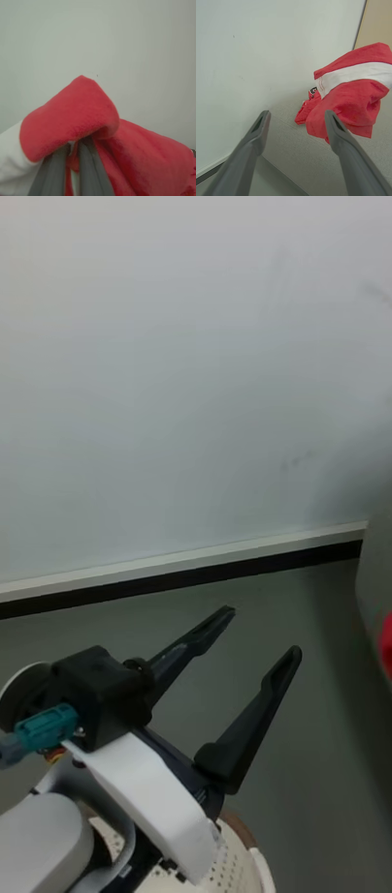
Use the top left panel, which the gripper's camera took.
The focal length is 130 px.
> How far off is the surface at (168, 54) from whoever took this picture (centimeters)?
around 53.0 centimetres
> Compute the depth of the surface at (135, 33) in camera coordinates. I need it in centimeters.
around 51.2 centimetres
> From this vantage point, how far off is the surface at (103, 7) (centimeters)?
around 48.9 centimetres
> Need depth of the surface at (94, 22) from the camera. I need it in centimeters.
around 49.9 centimetres
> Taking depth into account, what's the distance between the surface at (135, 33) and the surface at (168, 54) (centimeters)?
around 14.2 centimetres
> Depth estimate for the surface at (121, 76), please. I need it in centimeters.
around 54.5 centimetres
